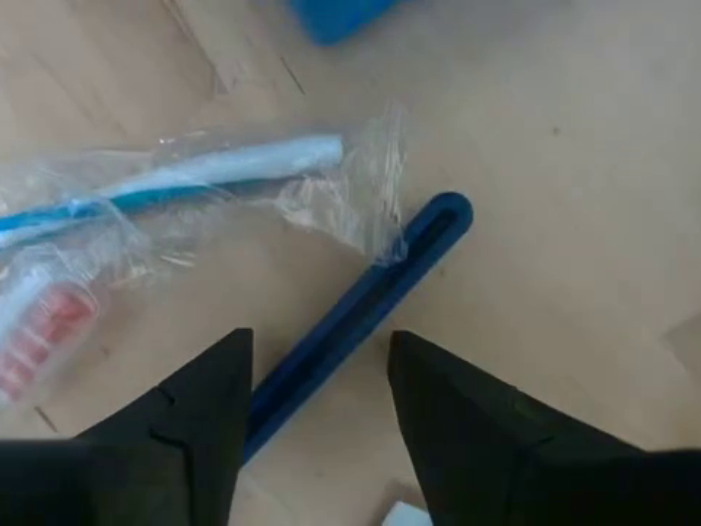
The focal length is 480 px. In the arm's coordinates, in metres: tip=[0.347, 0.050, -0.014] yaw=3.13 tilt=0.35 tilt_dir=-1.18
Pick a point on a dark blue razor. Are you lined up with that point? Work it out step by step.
Dark blue razor: pixel (364, 329)
Spot straight below the gripper: (332, 346)
Offset right in the picture ≈ 0.007 m
Offset up in the picture ≈ 0.004 m
Picture right, in the arm's axes = (cos(yaw), sin(yaw)) = (cos(3.13), sin(3.13)) = (-1.000, 0.012)
Picture up, in the arm's axes = (-sin(yaw), cos(yaw)) = (-0.012, -1.000)
Move = offset right × picture right + offset up × picture up = 0.007 × (-1.000, 0.012) + 0.004 × (-0.012, -1.000) = (-0.007, -0.004) m
New position = tip + move = (0.347, 0.050) + (-0.007, -0.004) = (0.340, 0.046) m
Length of the move = √((-0.007)² + (-0.004)²) = 0.008 m
Lined up (within 0.02 m)? 0.008 < 0.02, so yes
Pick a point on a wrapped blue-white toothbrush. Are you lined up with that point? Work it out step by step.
Wrapped blue-white toothbrush: pixel (116, 197)
Spot straight below the gripper: (332, 346)
Offset right in the picture ≈ -0.049 m
Offset up in the picture ≈ 0.034 m
Picture right, in the arm's axes = (cos(yaw), sin(yaw)) = (cos(3.13), sin(3.13)) = (-1.000, 0.012)
Picture up, in the arm's axes = (-sin(yaw), cos(yaw)) = (-0.012, -1.000)
Move = offset right × picture right + offset up × picture up = -0.049 × (-1.000, 0.012) + 0.034 × (-0.012, -1.000) = (0.049, -0.035) m
New position = tip + move = (0.347, 0.050) + (0.049, -0.035) = (0.396, 0.015) m
Length of the move = √(0.049² + (-0.035)²) = 0.060 m
Lined up (within 0.02 m)? 0.060 ≥ 0.02, so no
